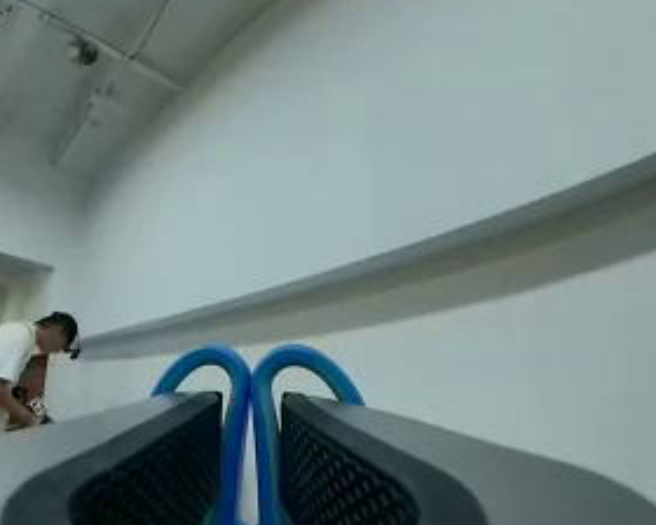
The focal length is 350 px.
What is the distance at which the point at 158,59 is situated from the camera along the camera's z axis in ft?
5.81

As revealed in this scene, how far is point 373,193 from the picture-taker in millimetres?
955

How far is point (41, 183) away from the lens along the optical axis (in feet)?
7.81

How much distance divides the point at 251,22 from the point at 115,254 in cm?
163.1

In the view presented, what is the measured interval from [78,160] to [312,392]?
2842 mm

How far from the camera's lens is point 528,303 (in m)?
0.82

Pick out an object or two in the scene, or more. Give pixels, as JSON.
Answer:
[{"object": "scissors", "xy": [249, 483]}]

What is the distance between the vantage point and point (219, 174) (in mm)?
1449

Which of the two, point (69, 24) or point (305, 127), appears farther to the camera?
point (69, 24)

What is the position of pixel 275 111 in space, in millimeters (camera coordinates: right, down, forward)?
(-197, -603, 1317)

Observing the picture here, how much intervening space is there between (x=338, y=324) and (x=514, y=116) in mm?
755

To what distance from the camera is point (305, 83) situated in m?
1.24

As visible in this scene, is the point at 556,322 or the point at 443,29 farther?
the point at 443,29

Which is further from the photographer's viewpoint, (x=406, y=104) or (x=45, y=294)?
(x=45, y=294)

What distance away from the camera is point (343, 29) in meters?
1.19

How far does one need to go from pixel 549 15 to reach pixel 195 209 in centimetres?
145.6

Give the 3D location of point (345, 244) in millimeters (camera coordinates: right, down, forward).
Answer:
(49, -48, 972)

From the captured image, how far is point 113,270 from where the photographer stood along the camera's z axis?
191.7 cm
